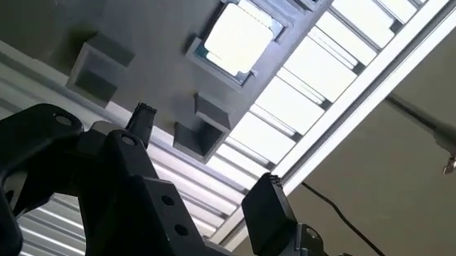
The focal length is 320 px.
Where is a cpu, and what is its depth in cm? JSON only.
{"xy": [238, 36], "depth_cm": 24.0}
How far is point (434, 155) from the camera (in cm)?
124.7
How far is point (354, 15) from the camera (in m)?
0.254
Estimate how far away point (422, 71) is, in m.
1.094
